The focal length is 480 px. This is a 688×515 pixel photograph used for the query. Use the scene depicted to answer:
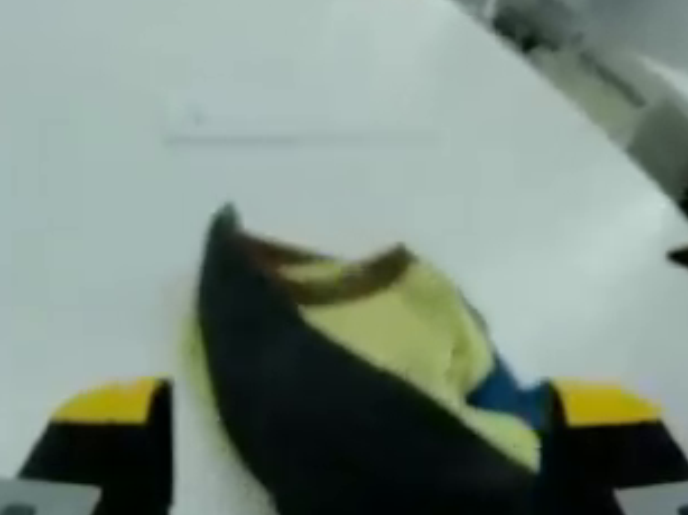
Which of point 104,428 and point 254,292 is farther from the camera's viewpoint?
point 254,292

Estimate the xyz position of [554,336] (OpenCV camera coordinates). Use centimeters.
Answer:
(17.6, 7.2, 37.3)

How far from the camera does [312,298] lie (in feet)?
0.953

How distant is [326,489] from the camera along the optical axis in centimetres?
19.6

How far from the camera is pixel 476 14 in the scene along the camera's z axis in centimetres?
209.5

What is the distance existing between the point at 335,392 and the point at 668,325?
0.423 meters

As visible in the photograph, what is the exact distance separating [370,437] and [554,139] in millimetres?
581

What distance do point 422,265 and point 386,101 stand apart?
28.4cm

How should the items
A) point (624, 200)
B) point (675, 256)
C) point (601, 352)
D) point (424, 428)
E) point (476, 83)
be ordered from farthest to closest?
point (476, 83)
point (624, 200)
point (601, 352)
point (675, 256)
point (424, 428)

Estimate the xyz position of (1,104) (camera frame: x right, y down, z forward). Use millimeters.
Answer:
(-297, -118, 316)

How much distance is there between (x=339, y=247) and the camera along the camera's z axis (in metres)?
0.361

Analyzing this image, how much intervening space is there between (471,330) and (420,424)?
0.105 m

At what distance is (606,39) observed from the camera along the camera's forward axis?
13.689 ft

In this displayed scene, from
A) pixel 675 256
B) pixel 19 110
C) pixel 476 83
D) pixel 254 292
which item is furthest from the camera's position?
pixel 476 83

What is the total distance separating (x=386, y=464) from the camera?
0.661 feet

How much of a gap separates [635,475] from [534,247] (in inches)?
15.86

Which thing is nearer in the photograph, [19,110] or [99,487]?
[99,487]

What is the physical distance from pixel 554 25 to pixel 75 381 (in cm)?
335.4

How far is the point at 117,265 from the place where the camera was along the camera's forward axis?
11.01 inches

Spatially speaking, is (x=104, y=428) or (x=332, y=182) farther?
(x=332, y=182)

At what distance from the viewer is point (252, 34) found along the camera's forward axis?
53.4 cm

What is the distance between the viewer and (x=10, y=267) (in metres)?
0.245

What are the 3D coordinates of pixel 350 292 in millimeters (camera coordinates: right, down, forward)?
(4, 22, 302)
